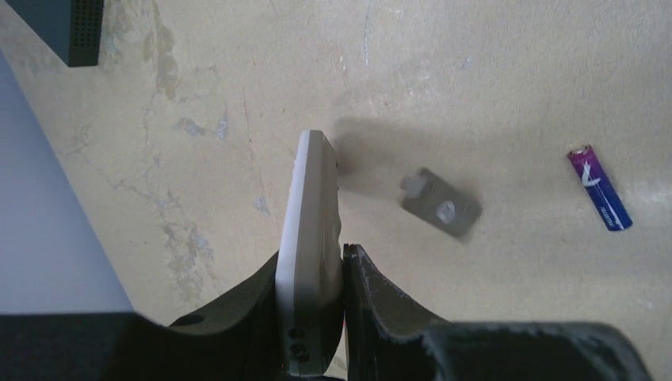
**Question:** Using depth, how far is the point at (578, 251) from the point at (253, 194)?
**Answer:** 228 mm or so.

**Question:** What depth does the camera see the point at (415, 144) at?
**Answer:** About 202 mm.

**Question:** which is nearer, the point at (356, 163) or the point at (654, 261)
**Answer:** The point at (654, 261), by the look of it.

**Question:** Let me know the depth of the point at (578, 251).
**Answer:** Roughly 179 mm.

